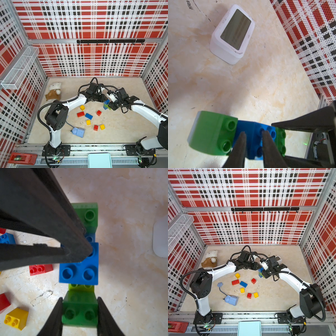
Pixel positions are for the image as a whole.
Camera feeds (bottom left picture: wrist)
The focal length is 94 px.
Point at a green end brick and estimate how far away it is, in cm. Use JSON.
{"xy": [79, 311], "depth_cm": 8.1}
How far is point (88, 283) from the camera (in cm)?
7.3
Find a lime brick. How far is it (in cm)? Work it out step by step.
Position in the image: (81, 287)
Edges: (68, 287), (94, 289)
Apparent size = √((94 - 68)² + (289 - 287)²) = 26 px
True size ≈ 2.9 cm
Distance from the camera = focal length × true size / apparent size = 94 × 2.9 / 26 = 10.5 cm
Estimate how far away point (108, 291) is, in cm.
19.7
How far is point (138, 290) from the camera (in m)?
0.191
